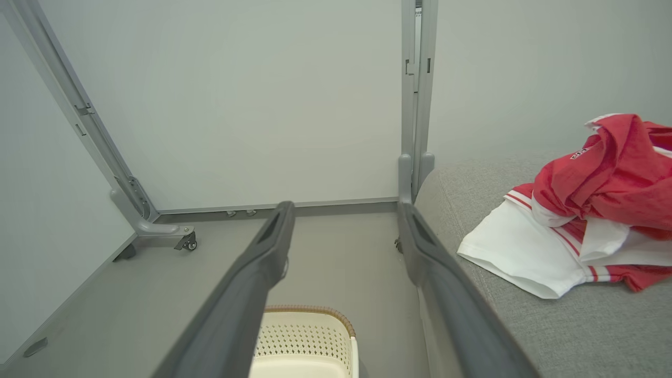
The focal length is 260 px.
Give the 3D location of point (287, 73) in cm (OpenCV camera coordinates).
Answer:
(-13.9, -37.9, 72.2)

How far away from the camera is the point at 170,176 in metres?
0.95

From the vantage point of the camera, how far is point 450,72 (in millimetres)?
681

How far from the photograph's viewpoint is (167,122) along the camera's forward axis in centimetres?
83.0

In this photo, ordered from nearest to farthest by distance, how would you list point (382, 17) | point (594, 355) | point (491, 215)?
point (594, 355)
point (491, 215)
point (382, 17)

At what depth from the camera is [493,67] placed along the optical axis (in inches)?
26.18

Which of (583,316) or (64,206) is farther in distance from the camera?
(64,206)

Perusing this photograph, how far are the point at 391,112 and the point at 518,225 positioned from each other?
1.749 feet

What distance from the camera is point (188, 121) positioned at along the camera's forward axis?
2.705 feet

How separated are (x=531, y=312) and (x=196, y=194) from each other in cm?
105.7

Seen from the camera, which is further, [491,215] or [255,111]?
[255,111]

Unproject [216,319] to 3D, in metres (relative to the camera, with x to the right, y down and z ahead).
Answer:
(-0.030, 0.027, 0.062)

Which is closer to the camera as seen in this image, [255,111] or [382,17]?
[382,17]

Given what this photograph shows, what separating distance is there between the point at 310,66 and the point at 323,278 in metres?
0.61

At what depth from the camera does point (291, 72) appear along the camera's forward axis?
0.72 meters

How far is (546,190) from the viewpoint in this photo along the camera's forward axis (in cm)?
30.0

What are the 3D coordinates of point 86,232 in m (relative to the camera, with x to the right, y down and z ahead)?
(-0.772, 0.078, 0.756)

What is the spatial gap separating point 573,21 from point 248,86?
2.833 feet

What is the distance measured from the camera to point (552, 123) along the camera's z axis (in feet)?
2.39

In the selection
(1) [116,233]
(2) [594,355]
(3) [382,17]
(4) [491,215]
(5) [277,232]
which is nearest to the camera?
(5) [277,232]

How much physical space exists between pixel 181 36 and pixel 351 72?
478 mm

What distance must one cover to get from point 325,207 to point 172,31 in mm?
743

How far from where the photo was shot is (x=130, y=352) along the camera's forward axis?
2.113 feet
